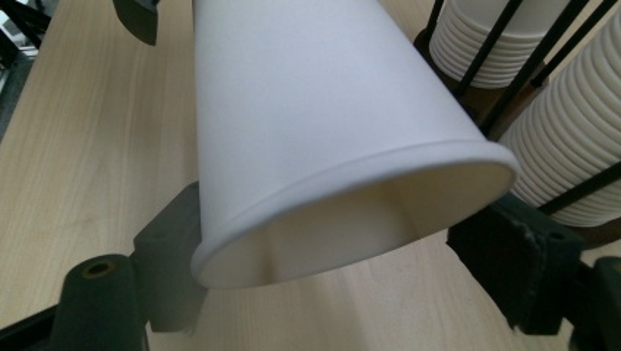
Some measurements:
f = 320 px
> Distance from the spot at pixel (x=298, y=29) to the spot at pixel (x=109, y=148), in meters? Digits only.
0.203
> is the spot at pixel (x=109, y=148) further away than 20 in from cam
No.
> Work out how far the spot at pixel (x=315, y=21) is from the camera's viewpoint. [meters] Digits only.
0.068
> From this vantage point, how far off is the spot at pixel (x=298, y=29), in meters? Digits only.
0.067
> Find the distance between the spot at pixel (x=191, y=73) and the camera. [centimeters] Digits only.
25.7
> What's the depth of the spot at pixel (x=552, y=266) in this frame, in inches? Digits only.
2.6
